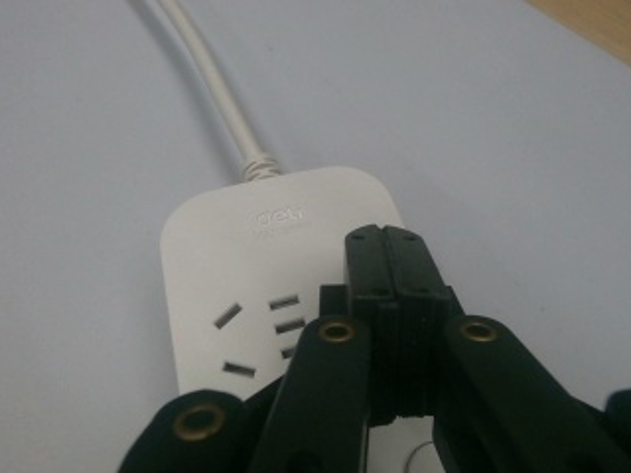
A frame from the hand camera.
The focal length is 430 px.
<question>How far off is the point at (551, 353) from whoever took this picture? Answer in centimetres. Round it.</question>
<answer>Approximately 13 centimetres.</answer>
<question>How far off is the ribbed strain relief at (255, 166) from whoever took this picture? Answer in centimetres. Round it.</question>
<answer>Approximately 14 centimetres.</answer>
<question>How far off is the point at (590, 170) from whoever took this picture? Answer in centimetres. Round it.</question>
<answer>Approximately 17 centimetres.</answer>
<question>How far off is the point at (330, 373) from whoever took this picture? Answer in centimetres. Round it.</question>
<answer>Approximately 6 centimetres.</answer>
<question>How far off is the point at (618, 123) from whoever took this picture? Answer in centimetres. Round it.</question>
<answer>Approximately 19 centimetres.</answer>
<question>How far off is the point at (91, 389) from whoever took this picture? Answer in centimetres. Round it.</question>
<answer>Approximately 13 centimetres.</answer>
